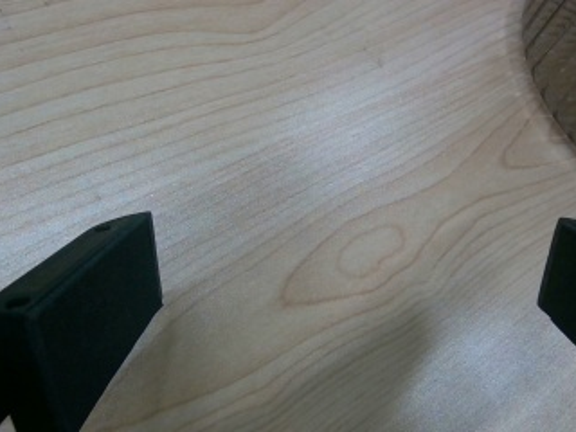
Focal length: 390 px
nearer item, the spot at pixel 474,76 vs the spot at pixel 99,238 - the spot at pixel 99,238
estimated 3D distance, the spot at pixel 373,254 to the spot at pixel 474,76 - 9 cm
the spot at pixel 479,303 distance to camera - 12 cm
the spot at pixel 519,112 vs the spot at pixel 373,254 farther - the spot at pixel 519,112
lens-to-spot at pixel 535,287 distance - 12 cm
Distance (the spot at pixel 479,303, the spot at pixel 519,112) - 8 cm
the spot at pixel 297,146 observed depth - 13 cm
